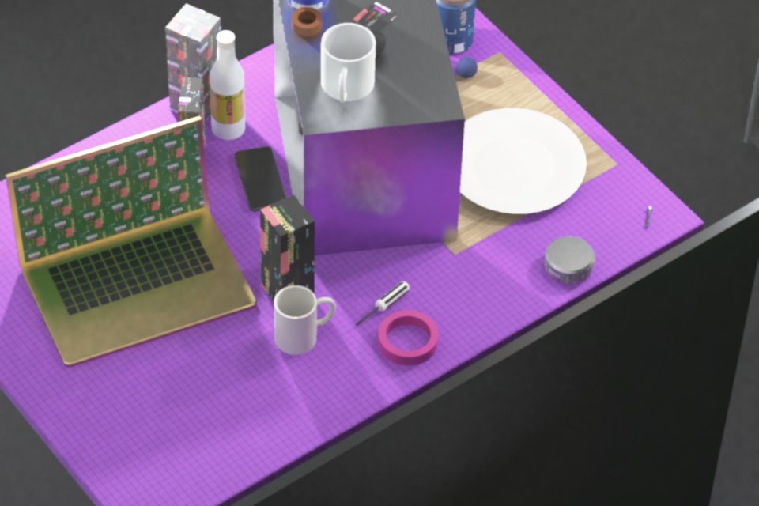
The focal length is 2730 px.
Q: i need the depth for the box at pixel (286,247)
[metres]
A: 4.52 meters
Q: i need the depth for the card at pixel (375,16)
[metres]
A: 4.66 meters
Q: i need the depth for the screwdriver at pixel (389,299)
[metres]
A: 4.64 meters
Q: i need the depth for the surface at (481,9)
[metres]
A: 6.46 meters
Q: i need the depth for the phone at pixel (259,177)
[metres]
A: 4.83 meters
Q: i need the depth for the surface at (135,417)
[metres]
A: 4.49 meters
